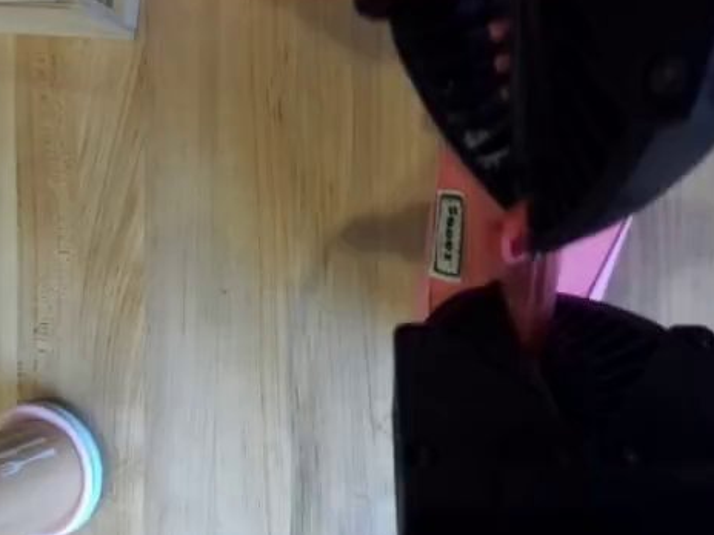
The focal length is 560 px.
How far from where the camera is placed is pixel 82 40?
0.335m

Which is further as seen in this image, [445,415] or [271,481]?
[271,481]

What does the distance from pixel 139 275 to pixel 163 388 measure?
0.066m

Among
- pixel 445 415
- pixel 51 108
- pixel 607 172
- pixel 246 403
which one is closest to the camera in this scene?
pixel 607 172

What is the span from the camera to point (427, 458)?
125mm

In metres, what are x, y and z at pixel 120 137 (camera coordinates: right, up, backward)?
(-0.135, 0.075, -0.329)

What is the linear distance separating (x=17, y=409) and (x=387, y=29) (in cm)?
29.6

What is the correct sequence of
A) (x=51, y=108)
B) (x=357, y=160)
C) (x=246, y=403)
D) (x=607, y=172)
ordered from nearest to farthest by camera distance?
(x=607, y=172) < (x=357, y=160) < (x=246, y=403) < (x=51, y=108)

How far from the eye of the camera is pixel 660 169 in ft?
0.292

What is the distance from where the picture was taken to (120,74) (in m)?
0.328

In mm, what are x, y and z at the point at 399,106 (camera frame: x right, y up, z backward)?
(21, 81, -281)

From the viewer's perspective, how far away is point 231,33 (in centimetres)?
30.7

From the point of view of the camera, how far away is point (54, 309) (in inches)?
13.57

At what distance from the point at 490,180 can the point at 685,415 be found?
0.073 m

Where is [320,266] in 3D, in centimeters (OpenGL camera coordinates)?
(-1.9, 0.0, -29.4)

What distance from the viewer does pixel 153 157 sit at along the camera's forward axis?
0.323m

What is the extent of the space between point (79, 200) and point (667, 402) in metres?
0.323

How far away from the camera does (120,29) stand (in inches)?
12.36

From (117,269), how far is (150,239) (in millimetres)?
28

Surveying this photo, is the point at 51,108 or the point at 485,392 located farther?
the point at 51,108

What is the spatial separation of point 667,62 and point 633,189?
27 millimetres

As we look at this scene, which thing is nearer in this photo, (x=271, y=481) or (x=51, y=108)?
(x=271, y=481)

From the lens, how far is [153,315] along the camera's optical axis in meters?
0.324
